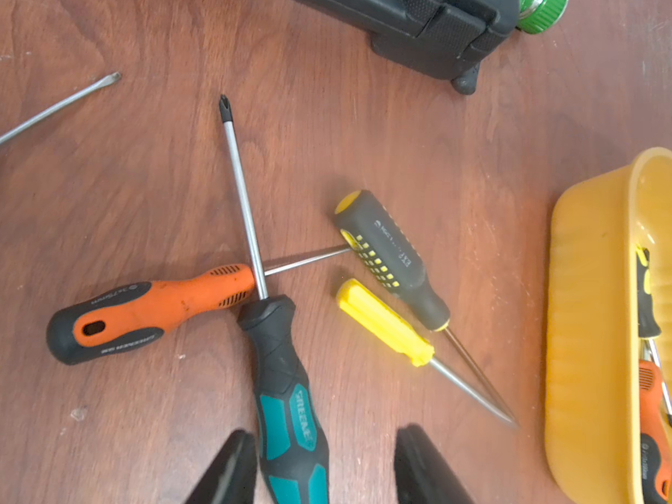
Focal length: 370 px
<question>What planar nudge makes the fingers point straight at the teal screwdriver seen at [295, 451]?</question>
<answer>0.6 inches to the left / 2.7 inches down</answer>
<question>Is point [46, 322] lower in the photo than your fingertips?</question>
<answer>no</answer>
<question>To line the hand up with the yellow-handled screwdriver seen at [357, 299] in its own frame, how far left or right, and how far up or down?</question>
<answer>0.6 inches to the right / 1.4 inches down</answer>
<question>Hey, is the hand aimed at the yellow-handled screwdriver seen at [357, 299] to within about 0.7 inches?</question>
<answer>no</answer>
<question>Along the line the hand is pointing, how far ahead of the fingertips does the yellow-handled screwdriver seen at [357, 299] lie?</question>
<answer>4.0 inches</answer>
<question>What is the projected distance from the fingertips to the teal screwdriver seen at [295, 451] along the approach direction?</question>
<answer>1.7 inches</answer>
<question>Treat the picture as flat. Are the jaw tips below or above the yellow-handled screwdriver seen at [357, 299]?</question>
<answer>below</answer>
